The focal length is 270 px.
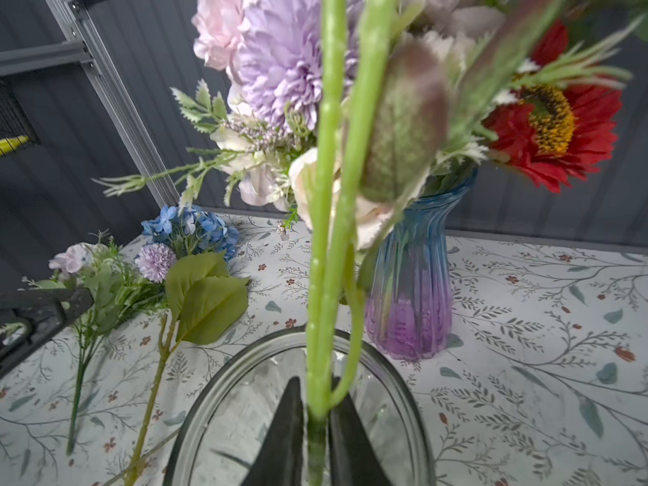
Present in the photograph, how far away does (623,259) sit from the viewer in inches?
15.68

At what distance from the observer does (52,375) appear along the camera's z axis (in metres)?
0.406

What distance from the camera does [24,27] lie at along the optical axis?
49.0 cm

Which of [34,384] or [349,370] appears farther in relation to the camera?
[34,384]

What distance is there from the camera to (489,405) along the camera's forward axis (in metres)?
0.293

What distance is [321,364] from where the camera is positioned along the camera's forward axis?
82 mm

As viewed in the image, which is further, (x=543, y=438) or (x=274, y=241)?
(x=274, y=241)

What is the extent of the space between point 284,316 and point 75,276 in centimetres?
32.4

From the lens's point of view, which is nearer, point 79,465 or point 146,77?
point 79,465

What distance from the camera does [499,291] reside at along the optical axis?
39.3cm

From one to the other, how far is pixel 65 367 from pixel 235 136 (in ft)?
1.659

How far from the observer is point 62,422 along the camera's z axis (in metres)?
0.349

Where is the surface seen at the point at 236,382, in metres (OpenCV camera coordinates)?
(-0.042, 0.062, 0.130)

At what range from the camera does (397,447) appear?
107 millimetres

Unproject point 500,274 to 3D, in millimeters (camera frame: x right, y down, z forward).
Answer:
(262, 44, 415)

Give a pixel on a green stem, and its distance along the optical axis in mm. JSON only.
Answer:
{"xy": [321, 252], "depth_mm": 75}

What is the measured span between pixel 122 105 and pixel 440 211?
2.516 ft

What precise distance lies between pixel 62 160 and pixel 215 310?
1.623 ft
